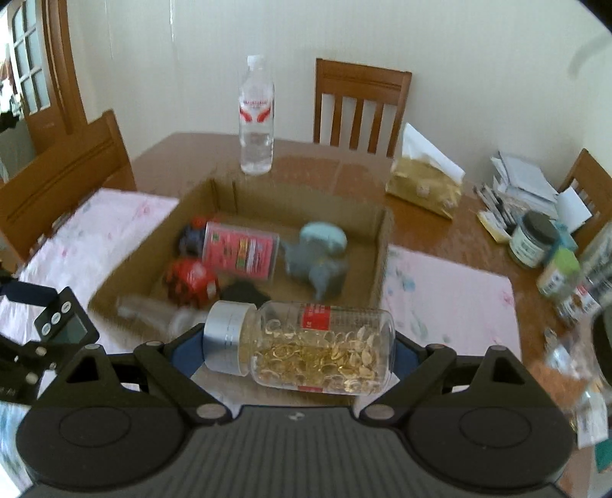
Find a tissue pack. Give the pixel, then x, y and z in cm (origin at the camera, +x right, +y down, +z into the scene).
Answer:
(424,187), at (21.4, -12.6, 42.8)

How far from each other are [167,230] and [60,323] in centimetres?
18.2

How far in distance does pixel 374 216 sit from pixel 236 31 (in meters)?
1.19

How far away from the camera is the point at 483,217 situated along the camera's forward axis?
0.44 m

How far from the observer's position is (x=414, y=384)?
6.6cm

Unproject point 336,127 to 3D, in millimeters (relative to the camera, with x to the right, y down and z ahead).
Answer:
(173, -573, 1098)

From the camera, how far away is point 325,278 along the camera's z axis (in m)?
0.28

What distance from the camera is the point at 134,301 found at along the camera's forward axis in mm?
245

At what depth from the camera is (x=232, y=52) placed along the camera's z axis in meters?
1.01

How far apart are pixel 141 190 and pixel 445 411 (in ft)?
1.88

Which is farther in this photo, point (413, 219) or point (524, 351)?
point (413, 219)

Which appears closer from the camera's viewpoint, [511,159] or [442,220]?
[442,220]

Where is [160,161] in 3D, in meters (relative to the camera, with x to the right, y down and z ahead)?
(-0.307, -0.232, 0.566)

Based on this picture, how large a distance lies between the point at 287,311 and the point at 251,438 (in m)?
0.09

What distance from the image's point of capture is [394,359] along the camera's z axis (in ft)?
0.39

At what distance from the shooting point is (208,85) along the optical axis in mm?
1155

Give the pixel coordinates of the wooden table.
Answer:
[459, 233]

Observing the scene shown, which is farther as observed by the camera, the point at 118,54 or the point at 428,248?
the point at 118,54

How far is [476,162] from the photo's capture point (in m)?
1.06

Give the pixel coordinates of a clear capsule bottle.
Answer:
[301, 346]
